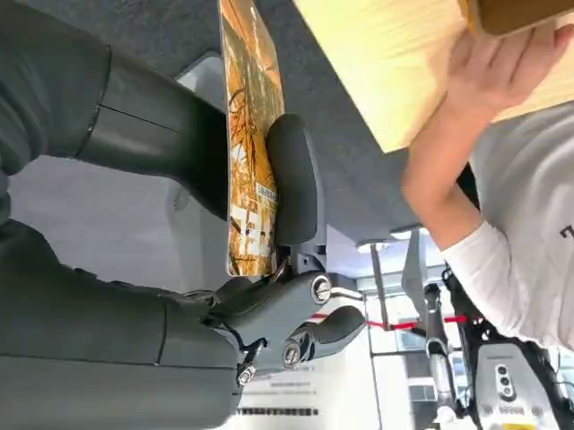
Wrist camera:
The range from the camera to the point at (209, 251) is 1200 mm.
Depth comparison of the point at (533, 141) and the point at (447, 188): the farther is the point at (533, 141).
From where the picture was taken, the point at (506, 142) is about 760 mm away.
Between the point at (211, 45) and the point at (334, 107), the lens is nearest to the point at (211, 45).
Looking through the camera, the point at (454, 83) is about 425 mm away.
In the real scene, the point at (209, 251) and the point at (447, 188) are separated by 779 mm, point to point.
